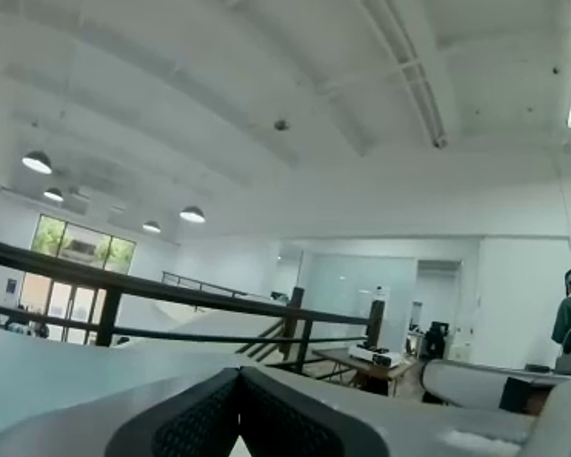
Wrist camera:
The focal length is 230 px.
Q: Quick one: depth of the spot at (182, 122)? I need it in metres. No need to be exact. Just the number.
A: 3.8
Q: Distance between the spot at (162, 217) and the spot at (336, 74) please
I need it in metres. No need to be exact. Just the number.
A: 5.9
Q: Which of the spot at (336, 74) and the spot at (162, 217) is the camera farther from?
A: spot at (162, 217)
Q: How far is the spot at (380, 93) from where the picture was taken? I need it in metres. No need to be exact. Just the number.
A: 2.8
